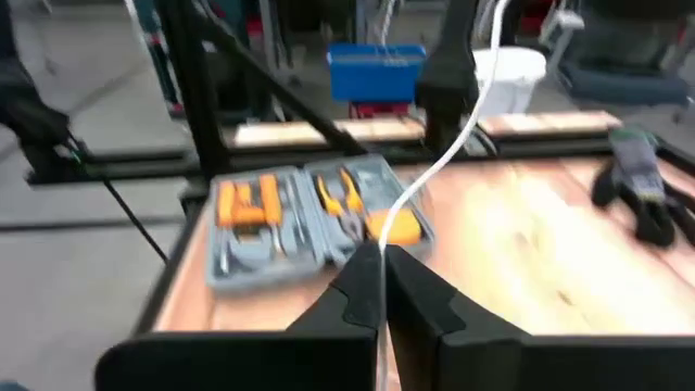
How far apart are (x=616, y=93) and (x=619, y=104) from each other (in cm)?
10.2

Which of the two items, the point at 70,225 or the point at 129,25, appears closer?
the point at 70,225

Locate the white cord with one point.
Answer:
(437,166)

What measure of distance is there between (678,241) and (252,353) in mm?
551

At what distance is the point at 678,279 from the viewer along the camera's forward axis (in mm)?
365

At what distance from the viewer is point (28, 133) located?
1.561 feet

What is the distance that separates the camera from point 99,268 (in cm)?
137.8

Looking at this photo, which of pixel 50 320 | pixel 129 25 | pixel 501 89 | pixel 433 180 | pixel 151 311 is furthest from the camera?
pixel 129 25

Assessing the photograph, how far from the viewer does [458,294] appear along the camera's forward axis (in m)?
0.072

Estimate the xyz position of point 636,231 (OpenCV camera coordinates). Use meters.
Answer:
(0.345, 0.041, 0.417)

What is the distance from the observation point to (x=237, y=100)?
2.379 meters

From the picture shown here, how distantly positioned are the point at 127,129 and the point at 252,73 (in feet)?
7.895

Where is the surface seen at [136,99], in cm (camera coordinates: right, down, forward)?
(-174.9, -80.6, 286.6)

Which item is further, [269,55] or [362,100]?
[269,55]

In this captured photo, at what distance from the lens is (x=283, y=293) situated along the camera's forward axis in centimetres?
35.7

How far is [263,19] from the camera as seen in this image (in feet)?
6.913

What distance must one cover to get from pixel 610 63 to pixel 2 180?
3357 mm

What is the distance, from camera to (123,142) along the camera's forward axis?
2.238 m
